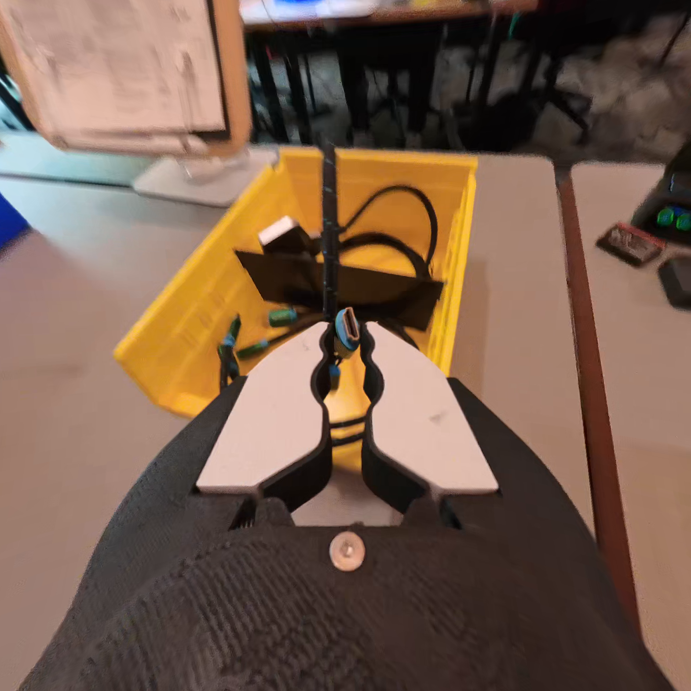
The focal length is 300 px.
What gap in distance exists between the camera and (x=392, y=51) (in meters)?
1.251

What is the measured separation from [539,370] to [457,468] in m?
0.255

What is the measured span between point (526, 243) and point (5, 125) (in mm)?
4725

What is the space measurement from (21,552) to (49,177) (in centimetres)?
68.4

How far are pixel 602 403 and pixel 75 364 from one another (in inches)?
20.68

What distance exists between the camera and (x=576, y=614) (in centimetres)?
4.4

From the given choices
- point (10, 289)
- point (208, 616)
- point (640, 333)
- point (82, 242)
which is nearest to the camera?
point (208, 616)

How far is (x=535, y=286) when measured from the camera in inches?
12.73

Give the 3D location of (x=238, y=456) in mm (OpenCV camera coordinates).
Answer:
(-25, 26, 70)

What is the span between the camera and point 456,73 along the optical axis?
7.903ft

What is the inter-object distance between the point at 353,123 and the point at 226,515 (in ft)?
7.552

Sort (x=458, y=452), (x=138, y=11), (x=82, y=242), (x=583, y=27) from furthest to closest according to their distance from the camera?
(x=583, y=27)
(x=82, y=242)
(x=138, y=11)
(x=458, y=452)

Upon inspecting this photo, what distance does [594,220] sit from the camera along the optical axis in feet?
1.230

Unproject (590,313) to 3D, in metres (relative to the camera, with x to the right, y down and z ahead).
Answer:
(0.254, -0.034, 0.305)

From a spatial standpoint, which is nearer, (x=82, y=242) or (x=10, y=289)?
(x=10, y=289)

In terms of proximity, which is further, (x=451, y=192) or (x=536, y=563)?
(x=451, y=192)

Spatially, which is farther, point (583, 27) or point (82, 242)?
point (583, 27)

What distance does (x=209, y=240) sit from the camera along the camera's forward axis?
0.841 feet

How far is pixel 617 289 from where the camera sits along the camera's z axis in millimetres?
316

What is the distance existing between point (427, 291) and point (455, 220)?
116 millimetres

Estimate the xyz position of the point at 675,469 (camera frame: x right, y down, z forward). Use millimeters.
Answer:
(249, 94, 223)

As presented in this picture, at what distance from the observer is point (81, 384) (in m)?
0.311

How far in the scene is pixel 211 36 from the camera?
31.6cm
